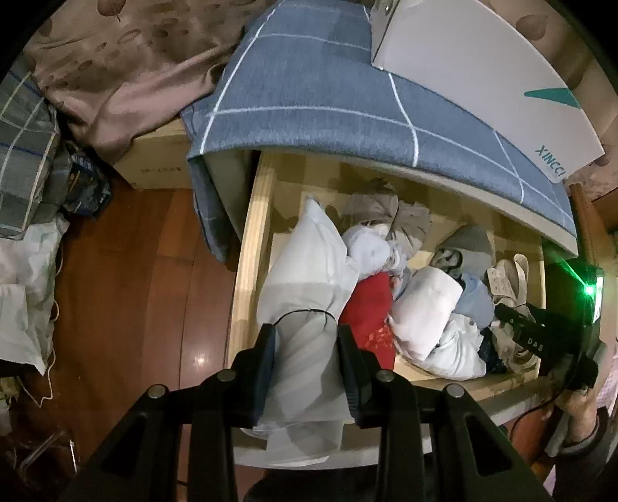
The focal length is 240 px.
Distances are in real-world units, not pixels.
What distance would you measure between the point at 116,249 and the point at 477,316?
31.76 inches

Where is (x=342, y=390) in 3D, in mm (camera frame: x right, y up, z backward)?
(17, -56, -96)

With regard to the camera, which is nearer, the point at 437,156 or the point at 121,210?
the point at 437,156

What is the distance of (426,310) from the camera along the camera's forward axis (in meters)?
0.21

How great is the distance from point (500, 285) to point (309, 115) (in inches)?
12.03

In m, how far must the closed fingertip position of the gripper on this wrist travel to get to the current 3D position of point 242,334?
0.06

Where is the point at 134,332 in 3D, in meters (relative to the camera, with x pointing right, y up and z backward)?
(-0.449, -0.175, -0.487)

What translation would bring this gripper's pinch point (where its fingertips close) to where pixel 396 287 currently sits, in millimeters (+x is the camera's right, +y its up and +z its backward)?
(89, 14, -89)

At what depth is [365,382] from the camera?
73 mm

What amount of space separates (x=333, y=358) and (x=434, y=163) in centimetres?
13.1

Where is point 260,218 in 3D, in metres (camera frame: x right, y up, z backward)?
(-0.035, 0.037, -0.181)

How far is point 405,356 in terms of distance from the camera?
225 millimetres

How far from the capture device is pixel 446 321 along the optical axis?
210 millimetres

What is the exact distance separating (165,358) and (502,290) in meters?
0.69

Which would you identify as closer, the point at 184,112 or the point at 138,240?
the point at 184,112

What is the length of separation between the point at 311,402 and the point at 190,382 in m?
0.54

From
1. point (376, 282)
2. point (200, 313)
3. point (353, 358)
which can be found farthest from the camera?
point (200, 313)

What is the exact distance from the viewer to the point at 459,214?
0.29 m

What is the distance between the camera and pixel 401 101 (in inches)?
5.54

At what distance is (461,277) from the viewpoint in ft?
0.75

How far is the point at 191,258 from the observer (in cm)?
54.4

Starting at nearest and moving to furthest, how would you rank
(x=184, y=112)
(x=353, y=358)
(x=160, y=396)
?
(x=160, y=396) → (x=353, y=358) → (x=184, y=112)

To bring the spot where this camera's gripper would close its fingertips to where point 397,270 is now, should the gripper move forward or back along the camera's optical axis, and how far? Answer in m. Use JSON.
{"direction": "forward", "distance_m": 0.081}

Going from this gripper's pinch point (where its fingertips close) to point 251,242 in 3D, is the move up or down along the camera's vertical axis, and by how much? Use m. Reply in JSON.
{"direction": "up", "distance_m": 0.052}

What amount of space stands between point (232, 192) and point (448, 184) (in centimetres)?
17.5

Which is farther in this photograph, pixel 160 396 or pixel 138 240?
pixel 138 240

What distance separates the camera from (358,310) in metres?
0.20
